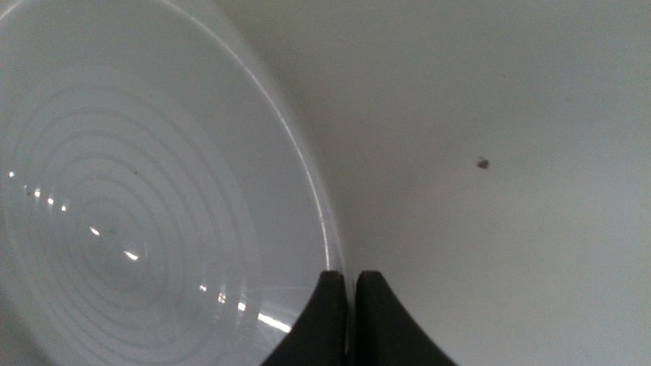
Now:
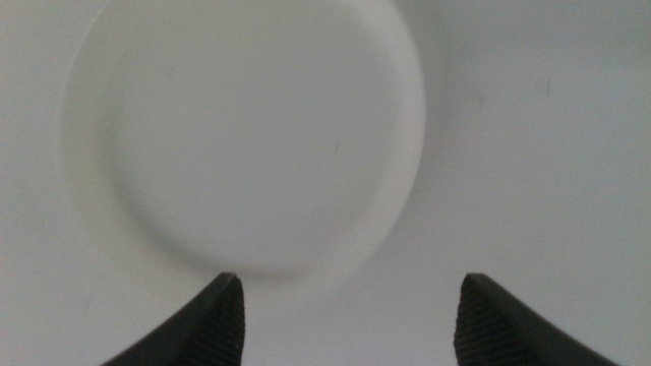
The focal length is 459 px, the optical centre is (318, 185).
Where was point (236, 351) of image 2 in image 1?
on the gripper
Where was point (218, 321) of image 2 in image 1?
on the gripper
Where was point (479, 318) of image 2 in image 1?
on the gripper
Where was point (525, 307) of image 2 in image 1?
on the gripper
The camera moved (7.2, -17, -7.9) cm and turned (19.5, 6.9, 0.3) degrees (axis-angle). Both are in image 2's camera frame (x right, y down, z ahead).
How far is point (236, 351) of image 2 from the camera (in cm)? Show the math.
Same point in image 1: it moves with the camera, so can't triangulate
Estimated depth ≈ 11.2 cm
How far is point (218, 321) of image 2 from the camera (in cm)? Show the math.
Same point in image 1: it moves with the camera, so can't triangulate
Estimated depth ≈ 9.6 cm
